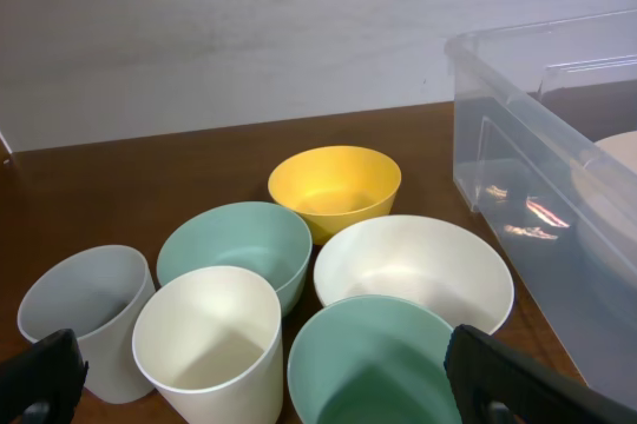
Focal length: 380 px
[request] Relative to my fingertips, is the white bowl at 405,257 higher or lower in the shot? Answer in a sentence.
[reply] The white bowl at 405,257 is higher in the shot.
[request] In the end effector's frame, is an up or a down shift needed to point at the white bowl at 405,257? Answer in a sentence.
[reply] In the end effector's frame, pointing straight at the white bowl at 405,257 requires the gripper to move down.
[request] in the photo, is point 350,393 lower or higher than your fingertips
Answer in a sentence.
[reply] Point 350,393 is lower in the photo.
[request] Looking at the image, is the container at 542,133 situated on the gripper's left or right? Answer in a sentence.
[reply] For alignment with the container at 542,133, the direction of travel is right.
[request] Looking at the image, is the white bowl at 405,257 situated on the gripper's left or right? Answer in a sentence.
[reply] For alignment with the white bowl at 405,257, the direction of travel is right.
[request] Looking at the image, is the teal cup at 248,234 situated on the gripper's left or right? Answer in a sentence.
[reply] For alignment with the teal cup at 248,234, the direction of travel is left.
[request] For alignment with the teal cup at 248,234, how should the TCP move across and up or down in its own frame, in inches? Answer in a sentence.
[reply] To center the teal cup at 248,234 on the tool axis, the gripper moves 0.7 in left and 3.8 in down.
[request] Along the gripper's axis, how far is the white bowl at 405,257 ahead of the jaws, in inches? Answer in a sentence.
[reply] The along-axis distance from the fingertips to the white bowl at 405,257 works out to 7.1 in.
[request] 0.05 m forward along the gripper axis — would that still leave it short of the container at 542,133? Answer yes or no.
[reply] yes
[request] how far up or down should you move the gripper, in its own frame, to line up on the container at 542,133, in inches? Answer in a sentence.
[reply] For the arm to point straight at the container at 542,133, its up/down shift in the gripper's frame is 0.9 in up.
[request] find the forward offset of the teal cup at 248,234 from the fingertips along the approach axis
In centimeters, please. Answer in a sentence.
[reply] Moving straight along its axis, the tool tip reaches the level of the teal cup at 248,234 after 23.1 cm.
